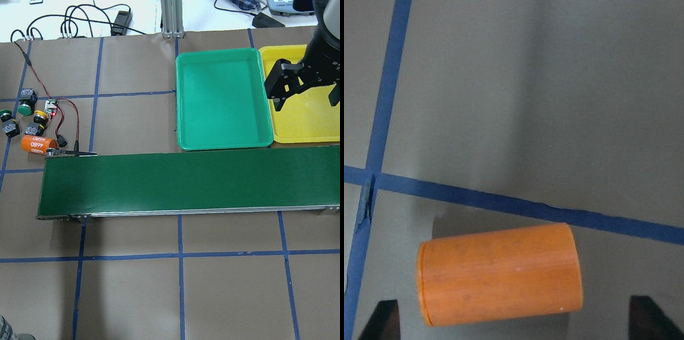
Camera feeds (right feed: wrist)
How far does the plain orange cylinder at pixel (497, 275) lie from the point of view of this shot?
181 millimeters
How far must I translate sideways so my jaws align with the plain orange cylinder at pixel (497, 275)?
Left by 5 millimeters
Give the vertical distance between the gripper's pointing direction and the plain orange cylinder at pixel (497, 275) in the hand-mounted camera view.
Up by 5 millimeters
